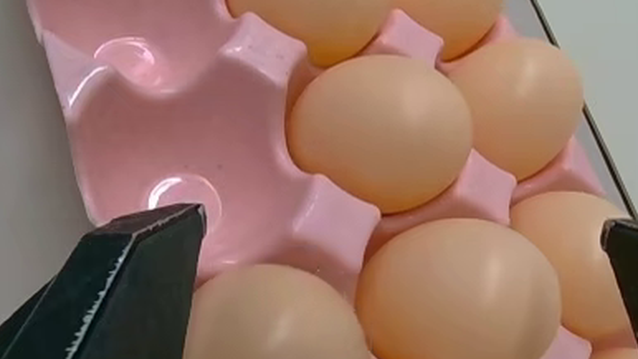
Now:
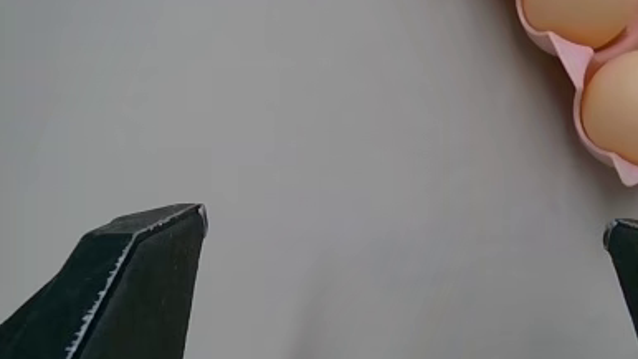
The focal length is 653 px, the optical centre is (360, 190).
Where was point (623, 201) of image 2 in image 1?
out of view
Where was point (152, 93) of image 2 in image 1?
out of view
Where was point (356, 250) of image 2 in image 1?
out of view
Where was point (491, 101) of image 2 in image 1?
out of view
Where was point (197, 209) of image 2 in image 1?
on the gripper
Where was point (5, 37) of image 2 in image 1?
out of view
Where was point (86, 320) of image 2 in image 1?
on the gripper
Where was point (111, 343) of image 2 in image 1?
on the gripper
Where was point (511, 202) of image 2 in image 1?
out of view
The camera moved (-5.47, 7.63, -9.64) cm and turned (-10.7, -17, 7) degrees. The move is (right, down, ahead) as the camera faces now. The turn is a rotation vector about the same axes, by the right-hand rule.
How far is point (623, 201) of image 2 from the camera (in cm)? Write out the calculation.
In image 1: out of view, so can't triangulate
Depth ≈ 23.4 cm
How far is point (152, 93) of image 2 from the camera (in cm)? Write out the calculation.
In image 1: out of view, so can't triangulate
Depth ≈ 23.1 cm
